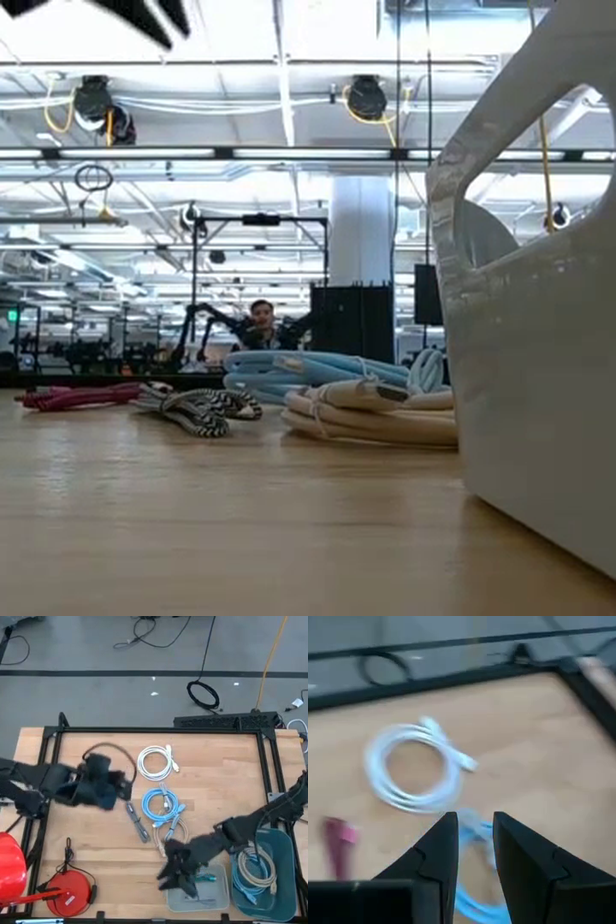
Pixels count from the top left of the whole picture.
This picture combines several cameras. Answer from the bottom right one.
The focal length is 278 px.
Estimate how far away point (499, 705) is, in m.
0.564
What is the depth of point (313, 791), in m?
0.380
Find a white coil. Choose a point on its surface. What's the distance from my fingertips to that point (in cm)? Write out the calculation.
Where the fingertips would meet: pixel (473, 821), depth ~ 11.0 cm
White coil: pixel (416, 770), depth ~ 43.9 cm
Forward = object depth - fingertip depth = 43.9 - 11.0 = 32.9 cm
Right of the fingertips ~ -6.0 cm
Down from the fingertips ~ -2.3 cm
Straight-line distance = sqrt(forward**2 + right**2 + down**2) = sqrt(32.9**2 + (-6.0)**2 + (-2.3)**2) = 33.5 cm
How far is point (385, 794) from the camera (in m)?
0.396
